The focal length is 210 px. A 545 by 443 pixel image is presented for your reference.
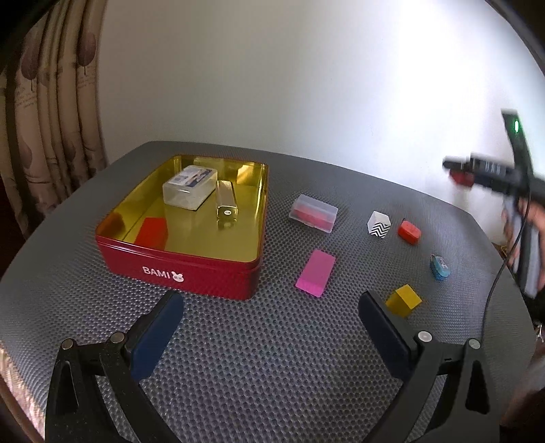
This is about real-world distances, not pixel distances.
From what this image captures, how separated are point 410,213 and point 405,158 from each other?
0.23 metres

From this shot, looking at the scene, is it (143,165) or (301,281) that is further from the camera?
(143,165)

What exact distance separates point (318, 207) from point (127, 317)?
0.990 ft

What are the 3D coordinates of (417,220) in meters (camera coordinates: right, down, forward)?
(0.347, -0.025, 0.402)

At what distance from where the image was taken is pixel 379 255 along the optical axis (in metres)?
0.29

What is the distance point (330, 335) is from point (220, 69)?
24.49 inches

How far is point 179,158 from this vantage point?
0.35 meters

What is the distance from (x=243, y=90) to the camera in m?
0.46

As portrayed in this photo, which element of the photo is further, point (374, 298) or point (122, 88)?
point (122, 88)

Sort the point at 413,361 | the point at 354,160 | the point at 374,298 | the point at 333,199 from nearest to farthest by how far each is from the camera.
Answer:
the point at 413,361
the point at 374,298
the point at 333,199
the point at 354,160

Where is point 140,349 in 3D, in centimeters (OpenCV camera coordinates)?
(-4.7, 4.2, 5.5)

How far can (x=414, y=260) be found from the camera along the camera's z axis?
0.29 metres

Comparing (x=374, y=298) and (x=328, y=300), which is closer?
(x=374, y=298)

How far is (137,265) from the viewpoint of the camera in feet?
0.59

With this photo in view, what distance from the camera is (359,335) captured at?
0.611ft

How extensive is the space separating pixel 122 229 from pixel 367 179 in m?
0.57

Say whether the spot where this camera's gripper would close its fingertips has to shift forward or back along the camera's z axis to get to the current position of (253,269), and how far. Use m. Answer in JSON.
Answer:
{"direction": "forward", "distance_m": 0.048}

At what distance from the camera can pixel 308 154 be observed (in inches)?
22.43

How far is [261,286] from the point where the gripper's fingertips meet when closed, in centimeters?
9.8

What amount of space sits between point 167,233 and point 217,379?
195 millimetres

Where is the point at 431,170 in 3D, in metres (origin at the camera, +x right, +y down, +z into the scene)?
(0.554, -0.208, 0.534)

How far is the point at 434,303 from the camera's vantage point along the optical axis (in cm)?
22.6

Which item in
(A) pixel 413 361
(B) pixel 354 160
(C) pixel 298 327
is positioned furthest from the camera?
(B) pixel 354 160

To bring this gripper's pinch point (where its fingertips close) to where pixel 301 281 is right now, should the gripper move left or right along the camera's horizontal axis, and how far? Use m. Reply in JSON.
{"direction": "right", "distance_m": 0.033}

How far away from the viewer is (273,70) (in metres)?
0.42

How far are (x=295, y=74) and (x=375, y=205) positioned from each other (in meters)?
0.39

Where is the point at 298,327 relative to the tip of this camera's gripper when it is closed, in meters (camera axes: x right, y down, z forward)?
(0.027, 0.061, 0.059)
